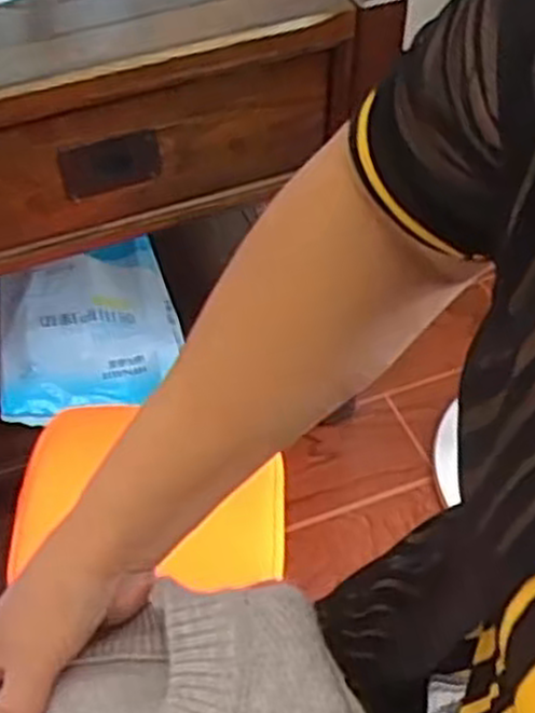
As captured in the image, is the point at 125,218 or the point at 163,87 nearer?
the point at 163,87

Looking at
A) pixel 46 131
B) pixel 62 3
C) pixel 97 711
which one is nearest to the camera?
pixel 97 711

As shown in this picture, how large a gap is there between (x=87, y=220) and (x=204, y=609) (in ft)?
1.69

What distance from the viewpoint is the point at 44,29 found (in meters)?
0.80

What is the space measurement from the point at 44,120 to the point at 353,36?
0.28m

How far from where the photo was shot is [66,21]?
804mm

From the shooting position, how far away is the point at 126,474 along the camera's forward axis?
0.39 meters

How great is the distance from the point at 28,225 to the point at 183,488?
46.8cm

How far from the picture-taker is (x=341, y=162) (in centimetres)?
38.5

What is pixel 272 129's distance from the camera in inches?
31.92

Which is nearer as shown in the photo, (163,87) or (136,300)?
(163,87)

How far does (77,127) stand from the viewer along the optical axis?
0.73 meters

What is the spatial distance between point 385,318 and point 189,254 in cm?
88.8

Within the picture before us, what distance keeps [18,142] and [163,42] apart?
0.15 metres

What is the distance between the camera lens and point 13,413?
3.367ft

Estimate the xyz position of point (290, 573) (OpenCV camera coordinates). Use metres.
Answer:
(0.028, 0.270, 1.061)

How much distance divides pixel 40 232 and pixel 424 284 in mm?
500

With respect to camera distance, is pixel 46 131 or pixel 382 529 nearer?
pixel 46 131

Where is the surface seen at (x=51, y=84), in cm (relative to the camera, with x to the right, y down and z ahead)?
(-17.6, -22.1, 69.4)

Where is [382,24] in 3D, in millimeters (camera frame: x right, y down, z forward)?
(97, -283, 744)

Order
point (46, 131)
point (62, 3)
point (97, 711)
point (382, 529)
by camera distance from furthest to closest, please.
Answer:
1. point (382, 529)
2. point (62, 3)
3. point (46, 131)
4. point (97, 711)

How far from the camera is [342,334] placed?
0.39 metres

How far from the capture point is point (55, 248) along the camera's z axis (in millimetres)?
818
